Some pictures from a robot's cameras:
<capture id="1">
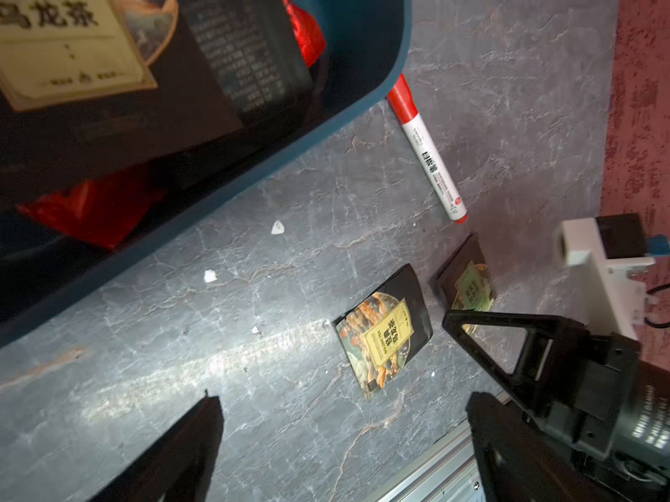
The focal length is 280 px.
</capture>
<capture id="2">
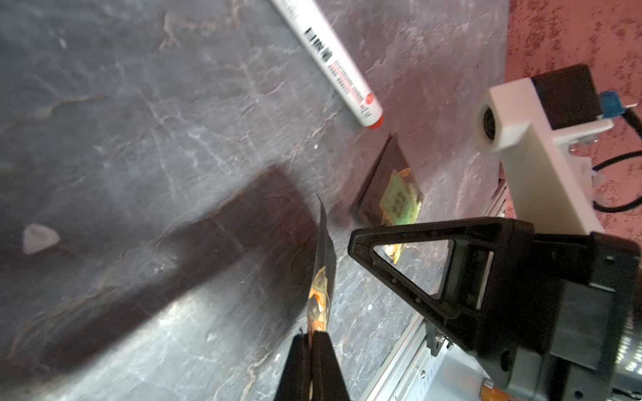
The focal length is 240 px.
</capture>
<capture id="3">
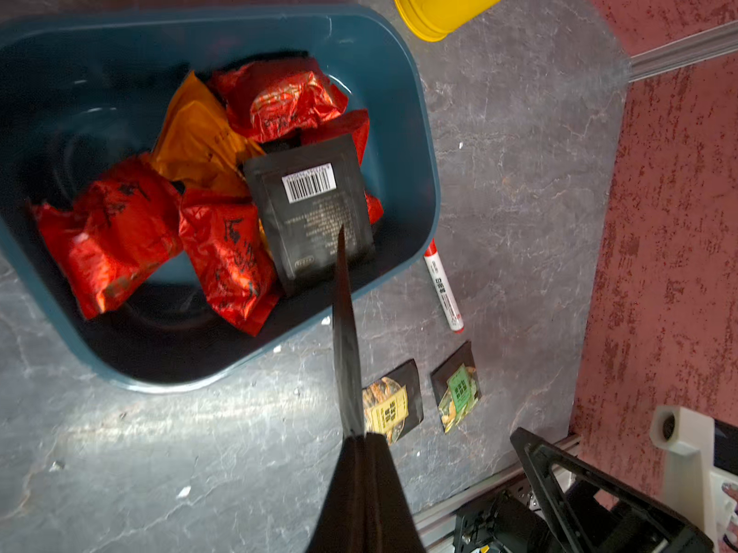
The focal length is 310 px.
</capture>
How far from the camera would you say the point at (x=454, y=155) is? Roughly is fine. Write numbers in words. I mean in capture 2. thirty-three centimetres
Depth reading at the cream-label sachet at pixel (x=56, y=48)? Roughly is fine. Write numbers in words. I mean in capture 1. eight centimetres
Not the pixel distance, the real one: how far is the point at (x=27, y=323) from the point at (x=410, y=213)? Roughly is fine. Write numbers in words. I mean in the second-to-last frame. twenty-five centimetres
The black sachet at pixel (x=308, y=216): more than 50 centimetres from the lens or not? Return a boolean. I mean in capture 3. false
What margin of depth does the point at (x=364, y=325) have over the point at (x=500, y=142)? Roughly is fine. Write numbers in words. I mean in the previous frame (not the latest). eight centimetres
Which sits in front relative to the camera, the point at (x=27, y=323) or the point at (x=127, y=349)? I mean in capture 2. the point at (x=27, y=323)
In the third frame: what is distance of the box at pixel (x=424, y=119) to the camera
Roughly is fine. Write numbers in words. twenty-three centimetres
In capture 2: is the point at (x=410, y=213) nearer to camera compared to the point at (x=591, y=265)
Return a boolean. false
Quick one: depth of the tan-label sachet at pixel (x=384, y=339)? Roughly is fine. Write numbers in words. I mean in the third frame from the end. twenty-four centimetres
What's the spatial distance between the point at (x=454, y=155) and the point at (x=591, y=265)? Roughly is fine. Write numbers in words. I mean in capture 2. twenty-six centimetres
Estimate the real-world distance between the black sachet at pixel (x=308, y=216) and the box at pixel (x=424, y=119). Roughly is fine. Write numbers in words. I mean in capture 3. eleven centimetres
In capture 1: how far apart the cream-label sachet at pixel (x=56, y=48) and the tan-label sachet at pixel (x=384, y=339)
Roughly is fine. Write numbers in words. twenty-three centimetres
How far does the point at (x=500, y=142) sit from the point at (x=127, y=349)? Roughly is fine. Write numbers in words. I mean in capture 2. twenty centimetres
